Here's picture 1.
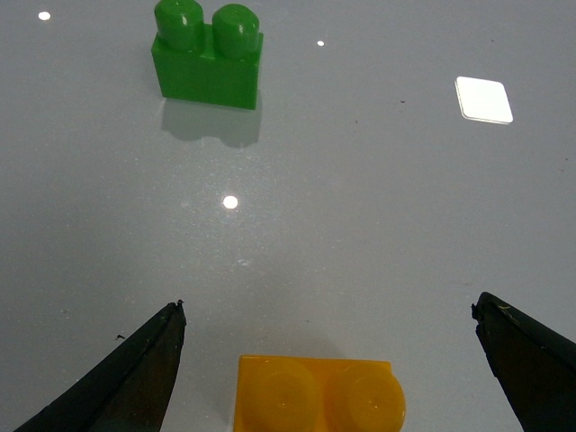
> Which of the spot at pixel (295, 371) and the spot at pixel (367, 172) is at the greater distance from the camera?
spot at pixel (367, 172)
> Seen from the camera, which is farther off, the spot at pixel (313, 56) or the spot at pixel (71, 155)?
spot at pixel (313, 56)
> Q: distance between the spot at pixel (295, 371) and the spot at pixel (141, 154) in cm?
16.2
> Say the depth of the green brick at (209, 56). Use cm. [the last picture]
20.6
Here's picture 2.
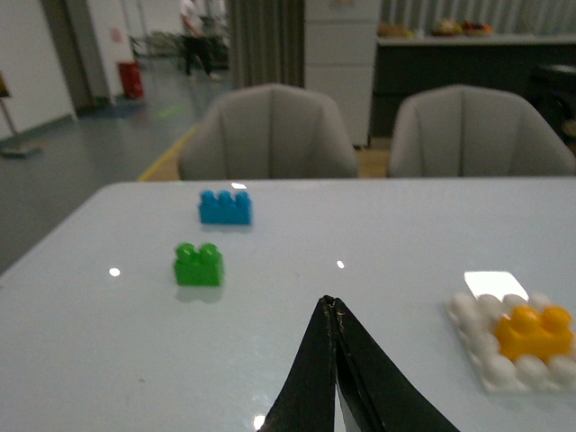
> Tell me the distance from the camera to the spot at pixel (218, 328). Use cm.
43.9
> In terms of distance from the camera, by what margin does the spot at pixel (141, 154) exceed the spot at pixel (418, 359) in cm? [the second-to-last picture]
3.3
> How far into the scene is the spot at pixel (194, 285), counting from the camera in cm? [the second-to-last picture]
18.8
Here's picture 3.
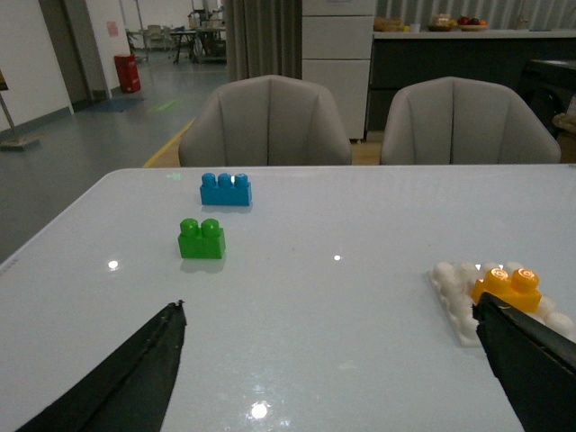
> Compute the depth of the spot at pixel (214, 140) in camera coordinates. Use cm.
102.0
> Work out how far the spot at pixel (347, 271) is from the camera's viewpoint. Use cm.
51.7
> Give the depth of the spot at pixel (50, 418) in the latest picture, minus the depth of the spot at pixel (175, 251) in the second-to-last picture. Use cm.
-42.9
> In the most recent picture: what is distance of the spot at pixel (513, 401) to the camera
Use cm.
8.6
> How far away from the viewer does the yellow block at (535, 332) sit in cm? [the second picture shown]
35.8
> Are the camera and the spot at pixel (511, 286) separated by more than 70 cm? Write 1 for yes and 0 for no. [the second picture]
0
